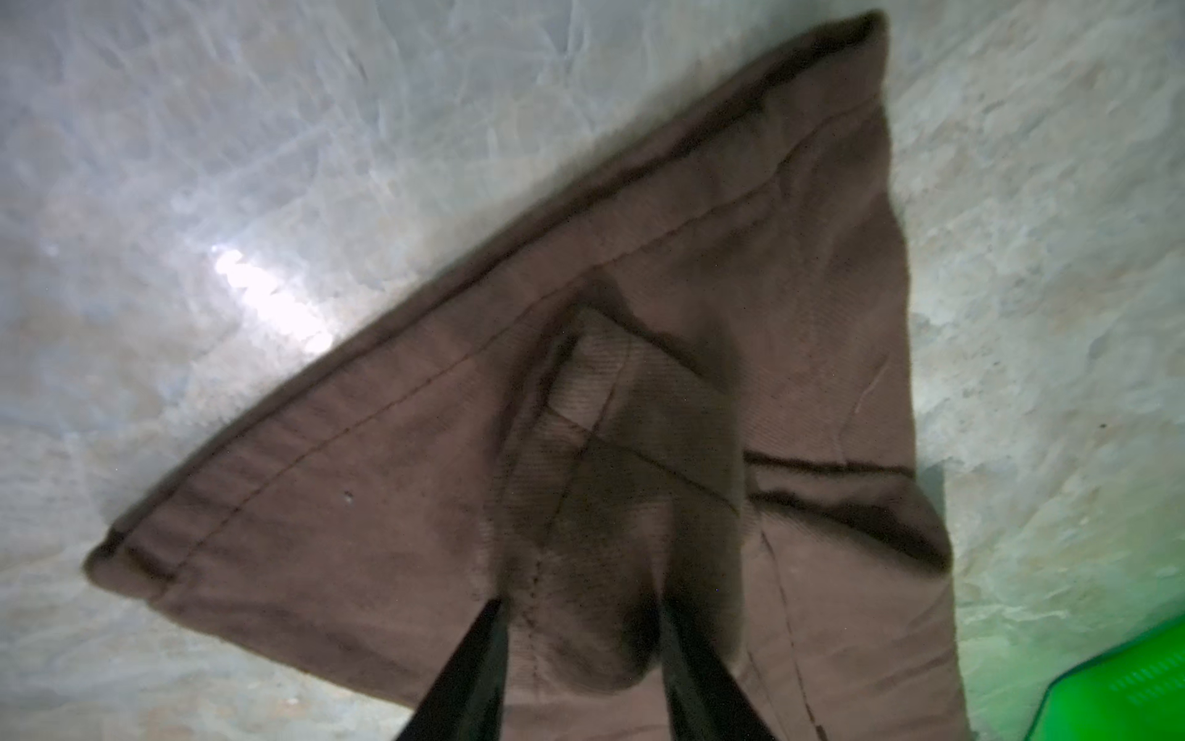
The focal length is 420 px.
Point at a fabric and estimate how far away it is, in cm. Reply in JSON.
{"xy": [718, 304], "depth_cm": 10.5}
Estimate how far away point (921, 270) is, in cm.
11.9
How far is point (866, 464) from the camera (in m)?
0.15
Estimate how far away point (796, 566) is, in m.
0.17
